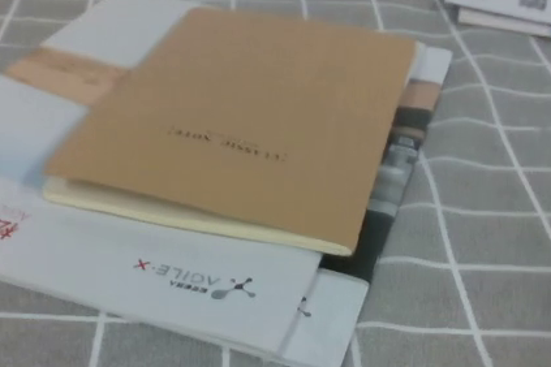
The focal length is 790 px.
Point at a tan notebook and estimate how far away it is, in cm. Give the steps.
Position in the image: (245, 130)
Opposite edges: (101, 98), (384, 148)
Span in the image = sqrt((384 - 101)^2 + (148 - 98)^2) = 287 px
Physical span ≈ 14.5 cm
Depth = focal length * physical span / span in the image = 790 * 14.5 / 287 = 39.9 cm
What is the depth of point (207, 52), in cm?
45.1
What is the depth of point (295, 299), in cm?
31.1
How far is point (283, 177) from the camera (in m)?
0.358
